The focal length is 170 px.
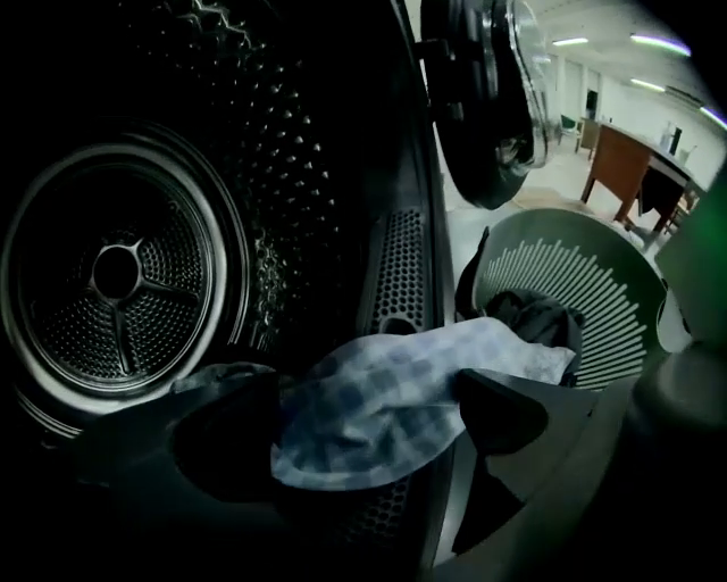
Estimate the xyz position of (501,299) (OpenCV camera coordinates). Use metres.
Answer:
(0.281, 0.021, 0.312)

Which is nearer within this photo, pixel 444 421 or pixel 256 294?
pixel 444 421

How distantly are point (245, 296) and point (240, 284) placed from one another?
0.031 meters

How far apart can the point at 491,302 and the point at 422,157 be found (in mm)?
332

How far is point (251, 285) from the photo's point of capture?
1.243 feet

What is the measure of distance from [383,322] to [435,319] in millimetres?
49

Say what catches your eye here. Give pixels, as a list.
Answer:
- checked cloth (387, 398)

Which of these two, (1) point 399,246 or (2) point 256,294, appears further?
(2) point 256,294

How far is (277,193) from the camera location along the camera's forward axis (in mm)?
290

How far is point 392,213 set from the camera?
0.541ft

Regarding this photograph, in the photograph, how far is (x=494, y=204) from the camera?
0.847 ft

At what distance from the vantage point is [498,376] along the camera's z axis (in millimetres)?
70

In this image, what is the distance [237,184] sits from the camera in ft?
0.962

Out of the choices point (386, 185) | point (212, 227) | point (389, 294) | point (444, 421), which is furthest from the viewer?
point (212, 227)

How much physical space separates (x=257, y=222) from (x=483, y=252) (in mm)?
445

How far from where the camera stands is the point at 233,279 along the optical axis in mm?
342

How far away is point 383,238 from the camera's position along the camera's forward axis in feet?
0.514

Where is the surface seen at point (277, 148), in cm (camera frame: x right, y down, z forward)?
(-15.7, -24.4, 22.6)
